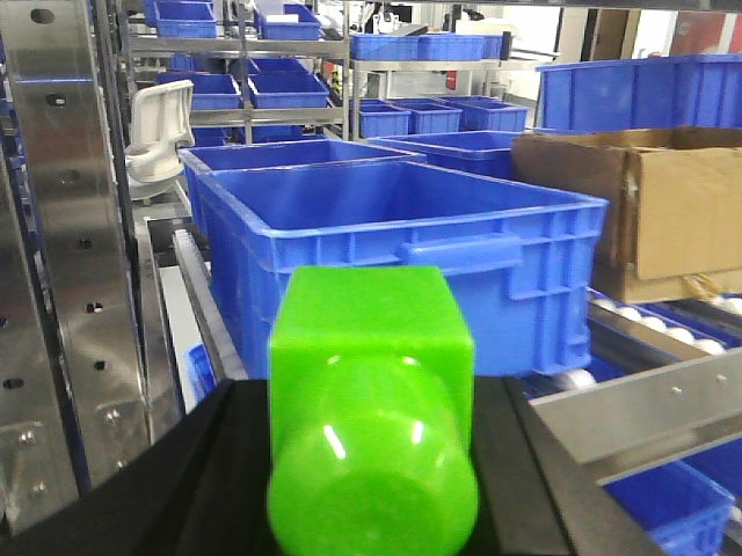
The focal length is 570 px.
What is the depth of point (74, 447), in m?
0.486
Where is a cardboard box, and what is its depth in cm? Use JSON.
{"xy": [684, 197], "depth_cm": 63.2}
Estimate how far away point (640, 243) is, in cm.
60.3
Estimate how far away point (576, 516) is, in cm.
7.7
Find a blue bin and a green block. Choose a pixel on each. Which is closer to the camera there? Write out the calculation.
Blue bin: pixel (510, 291), depth: about 54.1 cm
Green block: pixel (371, 349), depth: about 9.0 cm
Compare the depths: 9.0 < 54.1
Answer: green block
